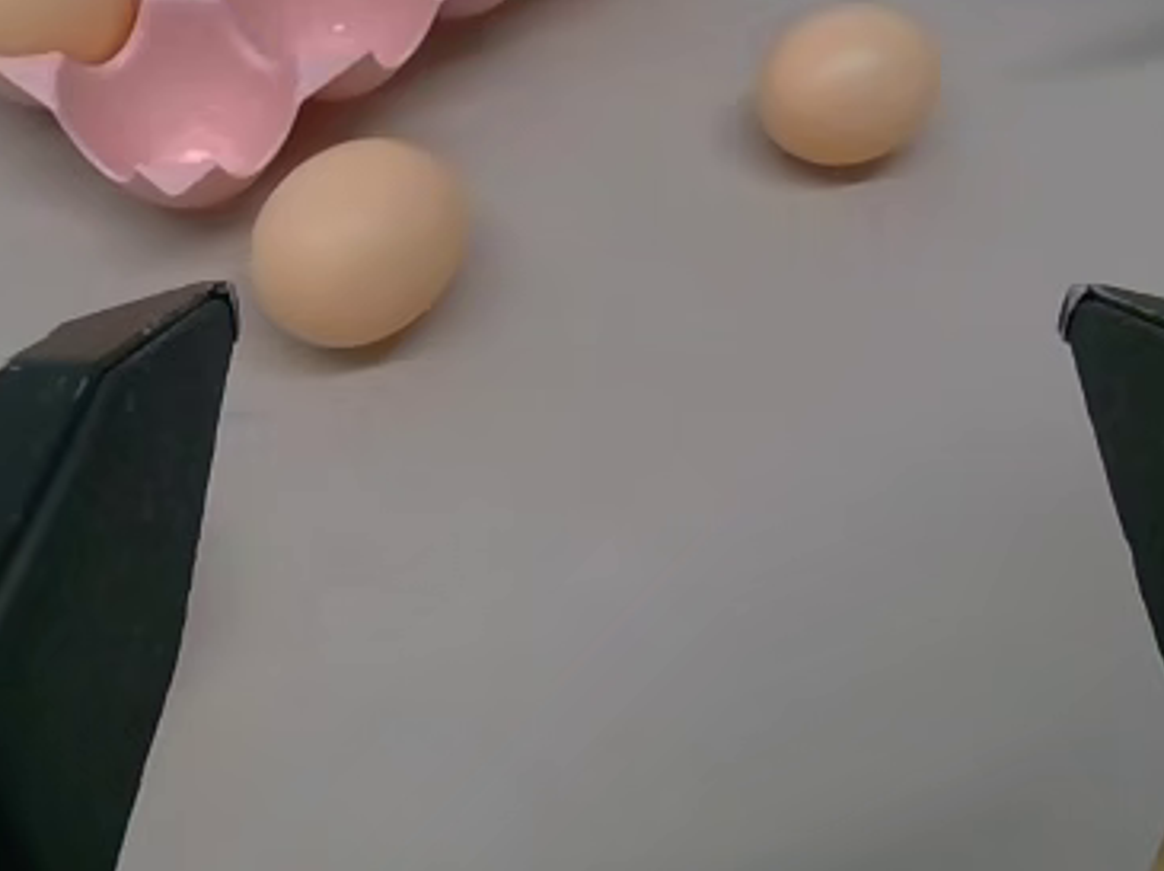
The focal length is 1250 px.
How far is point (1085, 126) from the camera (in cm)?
33.1
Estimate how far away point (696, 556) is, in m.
0.23
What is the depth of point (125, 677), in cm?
7.6
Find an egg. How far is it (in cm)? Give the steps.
Location: (358, 240)
Opposite edges: (250, 244), (464, 244)
Size in the image = 464 - 250 = 214 px
Actual size ~ 4.1 cm
Depth = focal length * actual size / size in the image = 1250 * 4.1 / 214 = 23.9 cm
